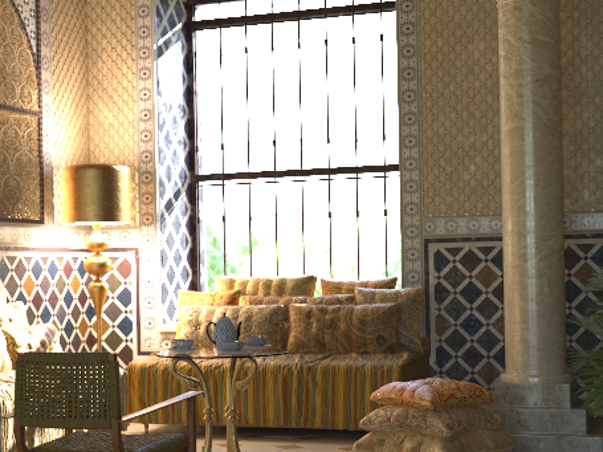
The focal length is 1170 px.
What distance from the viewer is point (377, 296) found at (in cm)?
1198

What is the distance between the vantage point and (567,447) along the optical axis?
10.5 metres

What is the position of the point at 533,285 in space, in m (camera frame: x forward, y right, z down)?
(11.03, 2.16, 0.56)

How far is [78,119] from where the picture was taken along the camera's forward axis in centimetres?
1337

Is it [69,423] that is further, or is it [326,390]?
[326,390]

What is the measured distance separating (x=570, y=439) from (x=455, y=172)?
3.10m

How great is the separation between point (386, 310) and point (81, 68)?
15.2 feet

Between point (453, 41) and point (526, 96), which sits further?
point (453, 41)

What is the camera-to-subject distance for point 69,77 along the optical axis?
13202 mm

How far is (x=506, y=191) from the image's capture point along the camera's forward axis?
36.8 ft

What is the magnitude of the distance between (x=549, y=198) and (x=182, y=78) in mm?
5025

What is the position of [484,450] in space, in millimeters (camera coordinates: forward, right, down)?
(9960, 1551, 1903)

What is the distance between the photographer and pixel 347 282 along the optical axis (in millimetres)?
12414

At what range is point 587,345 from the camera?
11758 millimetres

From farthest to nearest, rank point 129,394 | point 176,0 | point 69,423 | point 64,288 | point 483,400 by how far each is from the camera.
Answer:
point 176,0, point 64,288, point 129,394, point 483,400, point 69,423

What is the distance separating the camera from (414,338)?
11759mm

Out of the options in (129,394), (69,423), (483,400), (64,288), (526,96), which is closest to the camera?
(69,423)

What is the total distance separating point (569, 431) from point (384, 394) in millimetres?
1830

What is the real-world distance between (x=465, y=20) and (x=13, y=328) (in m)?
5.52

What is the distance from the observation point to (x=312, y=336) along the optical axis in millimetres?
11806

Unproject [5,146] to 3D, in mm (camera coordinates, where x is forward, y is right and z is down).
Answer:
(12234, -3098, -832)

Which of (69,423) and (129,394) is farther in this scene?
(129,394)

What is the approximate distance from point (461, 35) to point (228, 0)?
325cm
